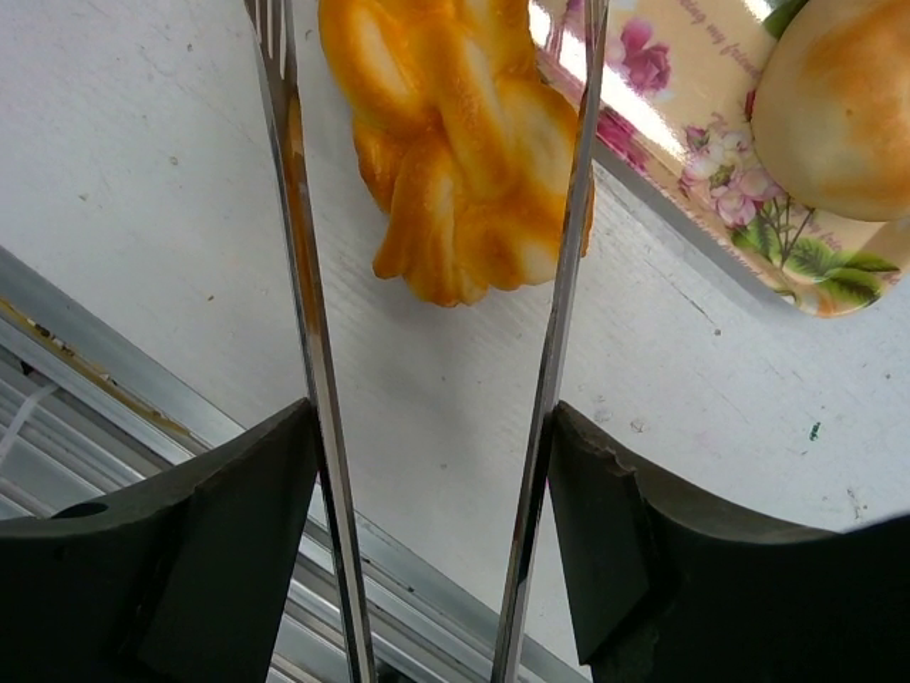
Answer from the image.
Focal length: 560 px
### Splitting the image with a vertical line between the twisted loaf and the round bun, is the twisted loaf in the right or left part?
a: left
b: right
a

### If the arm must approach the round bun from the side without crossing over the twisted loaf in the image, should it come from the left or right?
a: right
b: left
a

